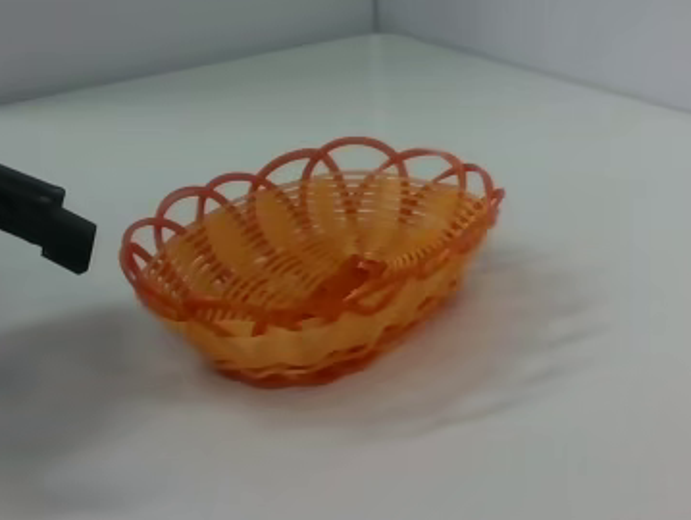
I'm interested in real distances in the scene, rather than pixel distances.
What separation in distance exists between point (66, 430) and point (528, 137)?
356mm

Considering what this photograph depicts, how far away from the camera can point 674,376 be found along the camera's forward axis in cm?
40.7

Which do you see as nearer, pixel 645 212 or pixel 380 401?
pixel 380 401

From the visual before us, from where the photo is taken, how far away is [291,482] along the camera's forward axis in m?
0.360

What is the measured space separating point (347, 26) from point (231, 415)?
0.600m

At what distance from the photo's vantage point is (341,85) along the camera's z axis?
80.7cm

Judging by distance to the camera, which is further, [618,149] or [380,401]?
[618,149]

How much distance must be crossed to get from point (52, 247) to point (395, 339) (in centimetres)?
14.4

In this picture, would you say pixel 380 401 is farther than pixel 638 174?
No

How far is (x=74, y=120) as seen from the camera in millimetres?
774

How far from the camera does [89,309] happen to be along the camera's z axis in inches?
19.17

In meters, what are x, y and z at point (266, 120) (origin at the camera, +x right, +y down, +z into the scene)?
(-0.050, -0.089, 0.738)

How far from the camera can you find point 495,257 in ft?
1.671

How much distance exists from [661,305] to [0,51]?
1.791 feet

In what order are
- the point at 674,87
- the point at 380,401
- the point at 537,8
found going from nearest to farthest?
1. the point at 380,401
2. the point at 674,87
3. the point at 537,8

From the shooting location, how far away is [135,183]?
25.05 inches

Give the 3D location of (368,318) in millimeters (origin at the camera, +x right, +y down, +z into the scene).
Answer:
(8, 20, 407)

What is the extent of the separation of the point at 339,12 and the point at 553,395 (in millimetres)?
597

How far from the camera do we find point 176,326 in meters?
0.399

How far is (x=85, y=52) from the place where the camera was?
853 millimetres

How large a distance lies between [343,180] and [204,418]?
0.157 meters

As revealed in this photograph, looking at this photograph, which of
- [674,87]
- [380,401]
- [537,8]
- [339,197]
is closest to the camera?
[380,401]

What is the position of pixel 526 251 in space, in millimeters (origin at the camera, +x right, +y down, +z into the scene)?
(78, -4, 514)
